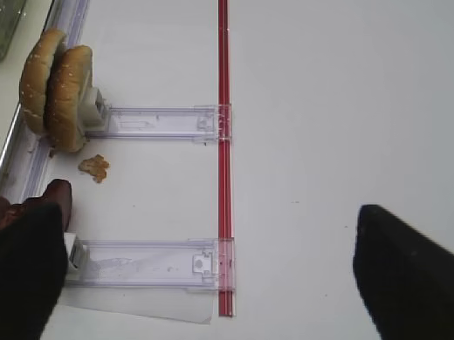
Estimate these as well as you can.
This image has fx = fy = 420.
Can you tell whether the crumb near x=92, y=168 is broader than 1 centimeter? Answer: Yes.
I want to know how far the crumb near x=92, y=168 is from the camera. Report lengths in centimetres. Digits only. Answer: 35.7
